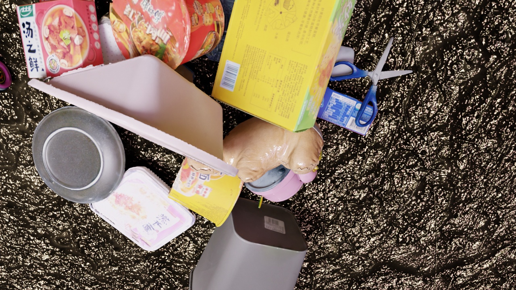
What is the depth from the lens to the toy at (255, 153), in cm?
62.6
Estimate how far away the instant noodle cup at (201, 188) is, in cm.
68.4
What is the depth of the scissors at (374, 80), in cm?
63.5
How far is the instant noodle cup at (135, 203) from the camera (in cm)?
73.4
